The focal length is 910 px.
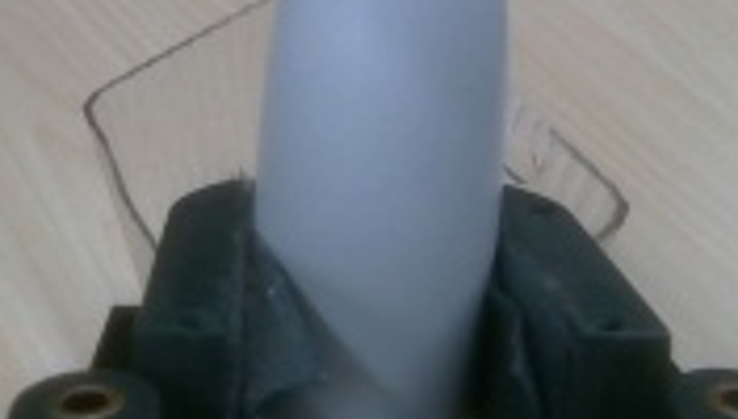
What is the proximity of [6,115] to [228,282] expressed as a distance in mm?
315

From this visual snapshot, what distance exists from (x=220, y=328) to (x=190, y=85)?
18.8 cm

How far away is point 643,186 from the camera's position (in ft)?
1.209

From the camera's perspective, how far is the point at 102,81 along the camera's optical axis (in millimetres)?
376

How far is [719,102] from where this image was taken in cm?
40.1

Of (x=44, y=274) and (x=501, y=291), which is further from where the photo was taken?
(x=44, y=274)

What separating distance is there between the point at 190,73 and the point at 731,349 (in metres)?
0.209

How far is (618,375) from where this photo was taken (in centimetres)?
7.6

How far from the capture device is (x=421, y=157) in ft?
0.273

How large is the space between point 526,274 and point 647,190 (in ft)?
0.967

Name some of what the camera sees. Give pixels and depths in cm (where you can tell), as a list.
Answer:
- clear cup [157,144]
- white handle [375,215]: 8.4 cm

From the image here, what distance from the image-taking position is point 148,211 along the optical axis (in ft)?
0.896

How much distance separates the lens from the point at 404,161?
0.083m

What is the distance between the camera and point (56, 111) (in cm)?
36.4

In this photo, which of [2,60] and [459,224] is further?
[2,60]

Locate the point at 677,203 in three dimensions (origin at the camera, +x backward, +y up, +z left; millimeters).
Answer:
(-365, 3, -117)

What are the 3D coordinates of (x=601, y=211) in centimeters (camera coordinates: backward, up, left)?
(-21.7, 0.0, -5.3)
